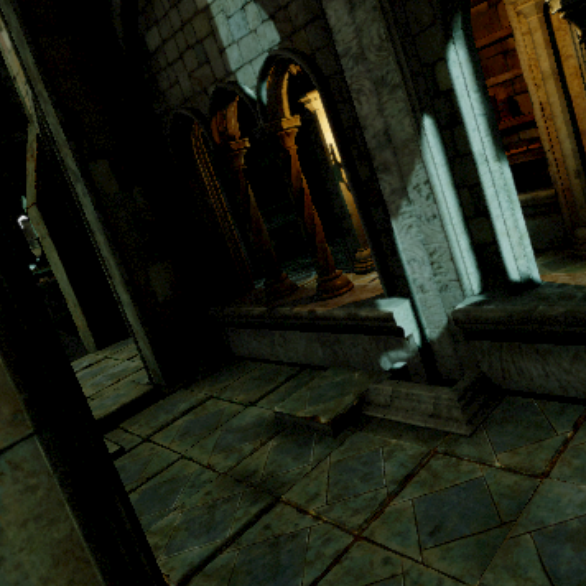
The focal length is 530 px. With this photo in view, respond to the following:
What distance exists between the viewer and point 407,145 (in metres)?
3.82

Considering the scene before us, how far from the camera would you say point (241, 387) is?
6.15 m

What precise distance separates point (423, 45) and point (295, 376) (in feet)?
12.2

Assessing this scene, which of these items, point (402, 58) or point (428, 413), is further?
point (428, 413)

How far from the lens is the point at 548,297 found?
341 centimetres

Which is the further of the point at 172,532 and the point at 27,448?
the point at 172,532

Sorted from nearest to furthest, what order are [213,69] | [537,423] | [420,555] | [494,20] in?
1. [420,555]
2. [537,423]
3. [213,69]
4. [494,20]

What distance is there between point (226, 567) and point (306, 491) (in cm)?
66

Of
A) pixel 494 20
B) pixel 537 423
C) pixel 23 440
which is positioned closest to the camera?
pixel 23 440

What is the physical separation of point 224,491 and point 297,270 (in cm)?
769

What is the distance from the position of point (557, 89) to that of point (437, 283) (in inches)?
126

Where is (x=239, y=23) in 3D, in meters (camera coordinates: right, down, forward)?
(-0.49, -2.58, 4.88)

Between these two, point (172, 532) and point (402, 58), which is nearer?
point (402, 58)

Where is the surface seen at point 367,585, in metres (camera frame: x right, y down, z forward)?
(0.42, 1.49, 2.91)

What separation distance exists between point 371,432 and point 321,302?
1538 millimetres

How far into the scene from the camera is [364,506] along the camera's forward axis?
3.44 metres

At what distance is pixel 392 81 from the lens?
3671 mm

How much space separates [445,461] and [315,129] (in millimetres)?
6809

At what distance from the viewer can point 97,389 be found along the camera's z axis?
319 inches

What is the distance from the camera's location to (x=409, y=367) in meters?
4.69

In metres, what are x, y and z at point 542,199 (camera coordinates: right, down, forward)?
(3.33, -1.23, 6.50)

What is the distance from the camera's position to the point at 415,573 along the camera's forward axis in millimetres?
2842

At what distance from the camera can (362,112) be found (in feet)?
13.1
